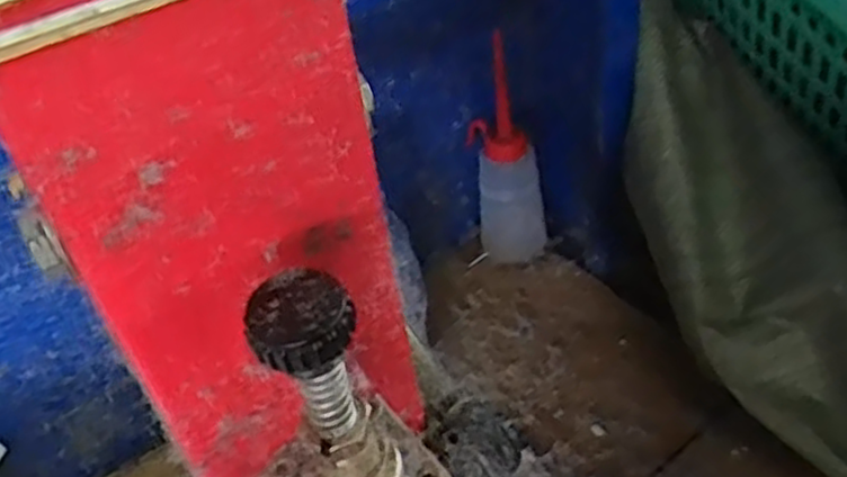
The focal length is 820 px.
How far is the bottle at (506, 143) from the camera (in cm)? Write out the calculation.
Edge pixels: (495, 30), (528, 260)
Physical span ~ 17.7 cm
Apparent span = sqrt((528 - 495)**2 + (260 - 30)**2) = 232 px
Distance from the camera = focal length * physical span / apparent span = 820 * 17.7 / 232 = 62.6 cm
